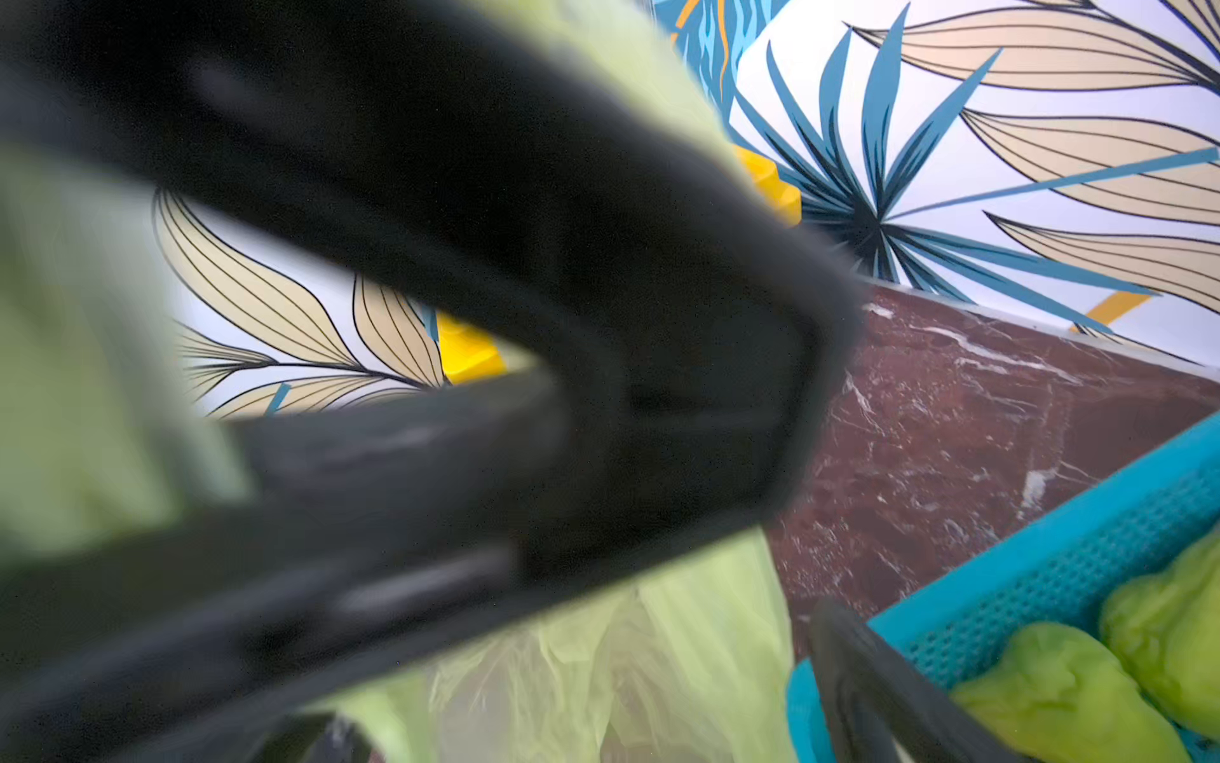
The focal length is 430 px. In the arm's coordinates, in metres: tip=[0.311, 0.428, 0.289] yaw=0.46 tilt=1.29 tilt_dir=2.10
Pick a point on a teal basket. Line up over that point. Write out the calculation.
Teal basket: pixel (1082, 552)
Going straight down, the gripper lands: below the image
Error right in the image ~ 0.217 m
Error up in the image ~ 0.073 m
Image right, in the arm's axes = (cos(yaw), sin(yaw)) = (cos(0.46), sin(0.46)) = (0.896, 0.444)
Image up, in the arm's axes = (-sin(yaw), cos(yaw)) = (-0.444, 0.896)
Move = error right * image right + error up * image up = 0.217 * (0.896, 0.444) + 0.073 * (-0.444, 0.896) = (0.162, 0.162) m
New position = tip + move = (0.311, 0.428) + (0.162, 0.162) = (0.473, 0.590) m
Length of the move = sqrt(0.162**2 + 0.162**2) = 0.229 m
Lined up to begin with (within 0.02 m)? 0.229 >= 0.02, so no
